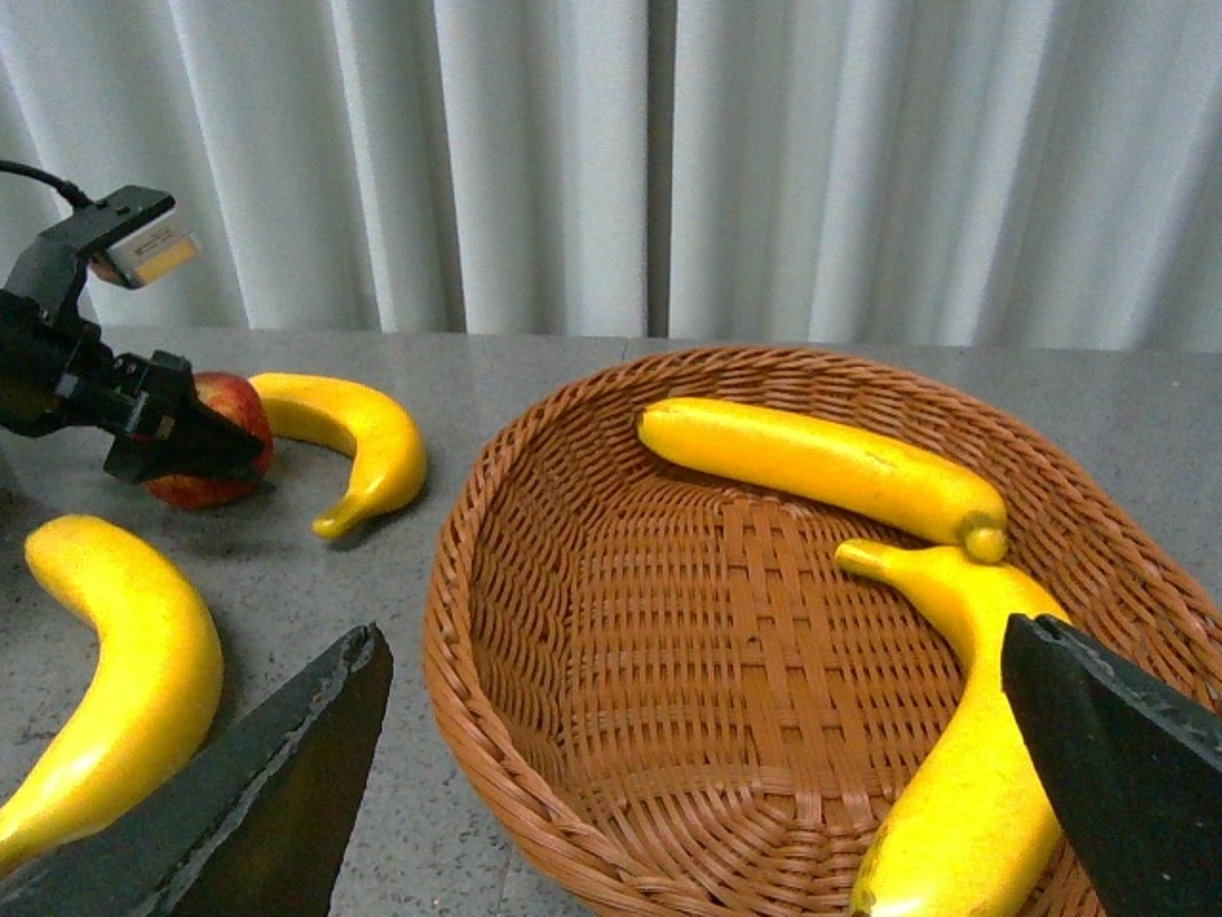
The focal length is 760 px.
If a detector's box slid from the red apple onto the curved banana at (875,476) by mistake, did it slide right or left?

Right

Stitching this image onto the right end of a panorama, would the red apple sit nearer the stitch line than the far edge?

Yes

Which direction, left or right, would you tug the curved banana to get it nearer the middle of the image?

Left

